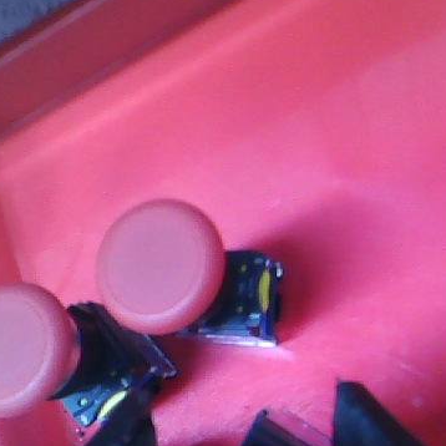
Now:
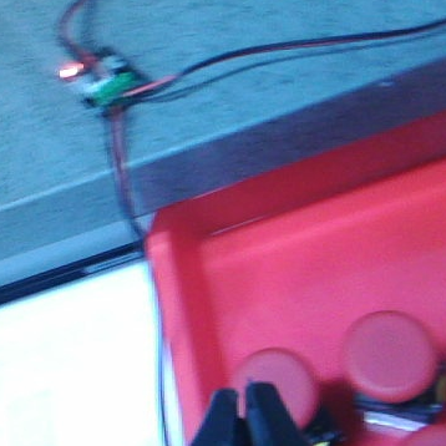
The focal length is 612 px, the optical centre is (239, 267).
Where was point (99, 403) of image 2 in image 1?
out of view
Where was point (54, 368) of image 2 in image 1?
out of view
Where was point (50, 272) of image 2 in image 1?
out of view
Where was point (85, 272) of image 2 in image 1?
out of view
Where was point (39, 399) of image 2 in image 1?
out of view
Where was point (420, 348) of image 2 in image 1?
[193, 248]
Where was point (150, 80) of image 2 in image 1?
out of view
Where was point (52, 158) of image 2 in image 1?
out of view
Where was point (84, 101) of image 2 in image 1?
out of view
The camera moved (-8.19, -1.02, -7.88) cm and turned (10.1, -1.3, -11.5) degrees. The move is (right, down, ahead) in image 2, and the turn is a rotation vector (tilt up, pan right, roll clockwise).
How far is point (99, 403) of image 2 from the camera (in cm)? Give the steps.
Match in image 1: out of view, so can't triangulate
Depth by eye ~ 35.7 cm
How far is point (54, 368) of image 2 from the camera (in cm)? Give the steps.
Match in image 1: out of view, so can't triangulate
Depth by eye ~ 37.6 cm
